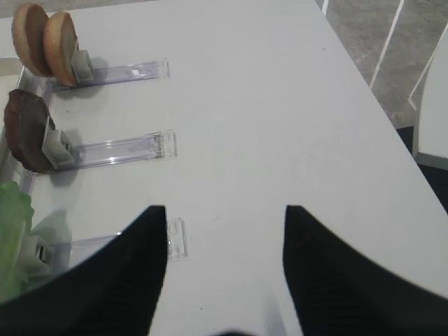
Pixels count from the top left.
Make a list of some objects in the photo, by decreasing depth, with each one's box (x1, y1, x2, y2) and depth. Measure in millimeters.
- clear plastic rail: [47, 59, 170, 90], 509 mm
- clear plastic rail: [57, 130, 177, 171], 421 mm
- brown burger bun: [43, 12, 77, 86], 417 mm
- brown burger patty: [4, 89, 55, 174], 346 mm
- clear plastic rail: [51, 218, 188, 273], 338 mm

